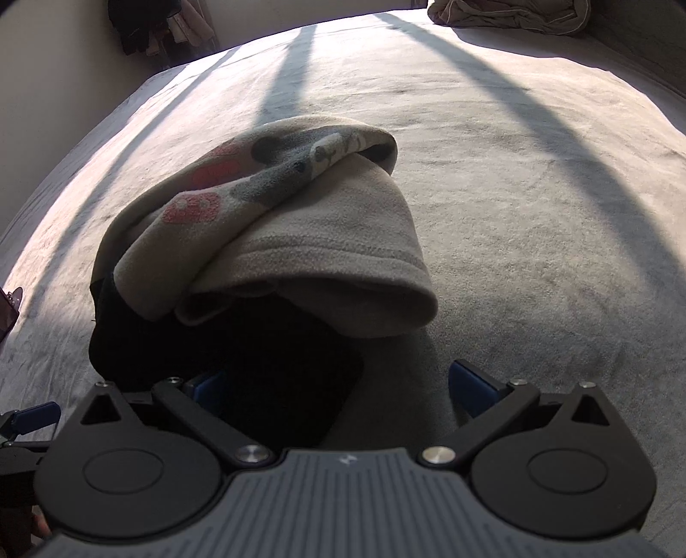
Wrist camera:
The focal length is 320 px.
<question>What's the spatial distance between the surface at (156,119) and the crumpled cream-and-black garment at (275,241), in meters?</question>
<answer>0.758</answer>
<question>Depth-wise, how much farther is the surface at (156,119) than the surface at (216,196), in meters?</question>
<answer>0.474</answer>
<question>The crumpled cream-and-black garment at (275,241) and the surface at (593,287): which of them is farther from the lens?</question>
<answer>surface at (593,287)</answer>
